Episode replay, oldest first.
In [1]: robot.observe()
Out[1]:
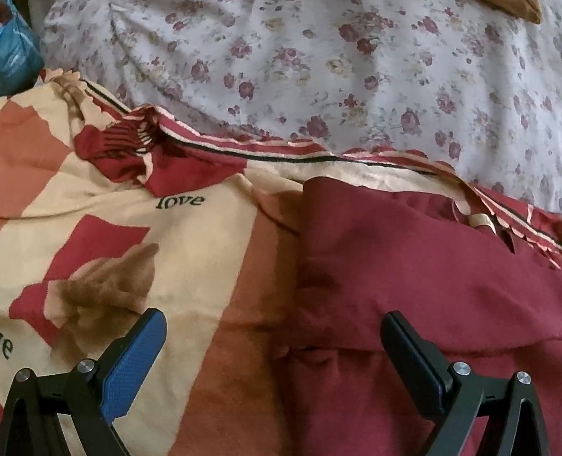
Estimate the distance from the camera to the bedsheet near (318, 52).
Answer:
10.0 in
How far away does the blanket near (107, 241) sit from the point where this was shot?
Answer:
7.8 in
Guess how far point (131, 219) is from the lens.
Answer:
8.7 in
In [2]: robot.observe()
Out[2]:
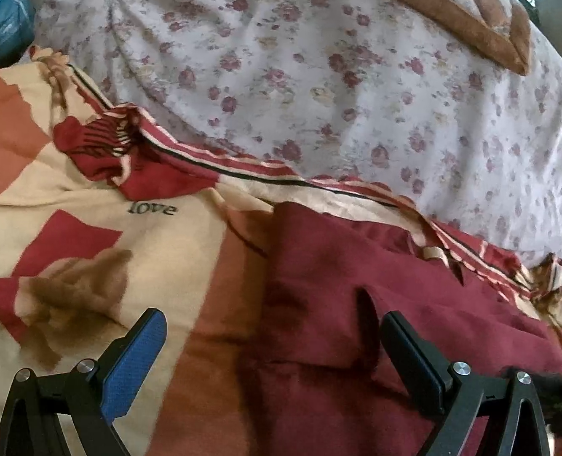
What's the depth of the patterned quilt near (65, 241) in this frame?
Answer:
6.8 in
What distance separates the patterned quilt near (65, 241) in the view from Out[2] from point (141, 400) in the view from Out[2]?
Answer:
6.2 in
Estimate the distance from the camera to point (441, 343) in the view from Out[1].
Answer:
4.6 in
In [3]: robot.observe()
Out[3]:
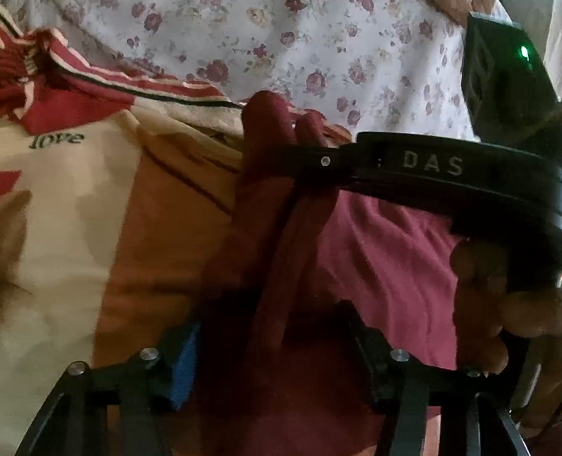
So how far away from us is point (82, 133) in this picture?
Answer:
5.9 in
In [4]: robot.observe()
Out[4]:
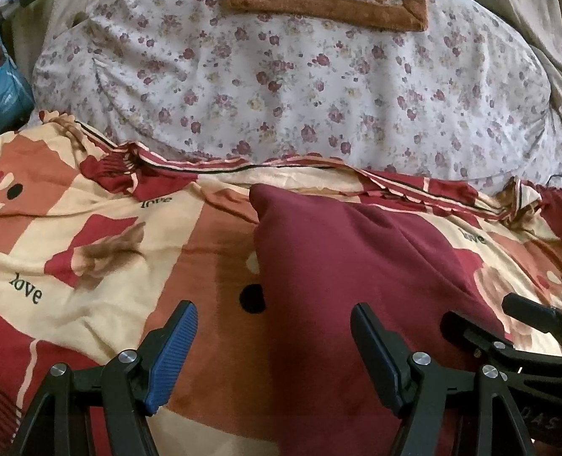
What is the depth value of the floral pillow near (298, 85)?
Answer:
15.7 in
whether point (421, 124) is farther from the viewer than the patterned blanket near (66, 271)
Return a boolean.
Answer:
true
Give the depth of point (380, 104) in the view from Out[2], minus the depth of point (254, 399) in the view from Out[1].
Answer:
6.6 in
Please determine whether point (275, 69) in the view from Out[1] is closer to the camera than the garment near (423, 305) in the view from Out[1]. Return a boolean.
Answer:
false
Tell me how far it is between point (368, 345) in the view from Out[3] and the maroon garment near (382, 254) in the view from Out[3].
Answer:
5.6 in
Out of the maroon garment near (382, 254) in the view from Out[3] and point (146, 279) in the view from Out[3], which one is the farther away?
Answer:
the maroon garment near (382, 254) in the view from Out[3]
